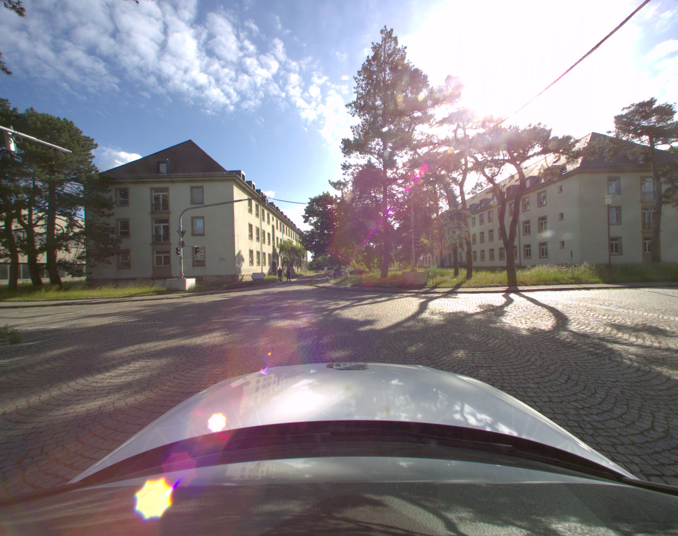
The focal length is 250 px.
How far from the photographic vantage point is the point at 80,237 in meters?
22.6

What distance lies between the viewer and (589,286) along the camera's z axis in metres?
14.2

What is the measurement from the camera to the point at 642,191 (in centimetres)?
2958

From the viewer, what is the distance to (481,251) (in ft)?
164

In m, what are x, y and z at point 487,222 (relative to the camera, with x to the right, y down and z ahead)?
(27.16, -8.16, 47.83)

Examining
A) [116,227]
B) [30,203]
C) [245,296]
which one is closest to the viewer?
[245,296]

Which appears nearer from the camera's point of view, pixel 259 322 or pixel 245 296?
pixel 259 322

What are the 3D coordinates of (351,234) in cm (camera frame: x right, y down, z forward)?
(67, -265, 2131)

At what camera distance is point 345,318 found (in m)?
7.59

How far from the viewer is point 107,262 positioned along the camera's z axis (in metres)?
28.5

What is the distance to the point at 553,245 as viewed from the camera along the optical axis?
33347 millimetres

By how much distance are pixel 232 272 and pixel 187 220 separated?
25.4 ft

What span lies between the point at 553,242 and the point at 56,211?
5626 cm

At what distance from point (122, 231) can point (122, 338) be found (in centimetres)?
3055

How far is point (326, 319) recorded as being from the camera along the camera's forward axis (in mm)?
7574

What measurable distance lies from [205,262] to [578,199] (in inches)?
1720

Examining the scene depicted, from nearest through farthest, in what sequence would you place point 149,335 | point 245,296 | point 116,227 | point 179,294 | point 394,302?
point 149,335, point 394,302, point 245,296, point 179,294, point 116,227

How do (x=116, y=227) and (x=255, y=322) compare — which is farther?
(x=116, y=227)

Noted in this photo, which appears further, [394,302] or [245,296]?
[245,296]

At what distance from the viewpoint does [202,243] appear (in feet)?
94.2

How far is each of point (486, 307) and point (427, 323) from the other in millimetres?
3629

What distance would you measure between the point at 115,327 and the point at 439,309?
10.1 meters

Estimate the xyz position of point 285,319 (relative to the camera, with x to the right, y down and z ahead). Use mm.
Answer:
(-1774, 1587, 7686)
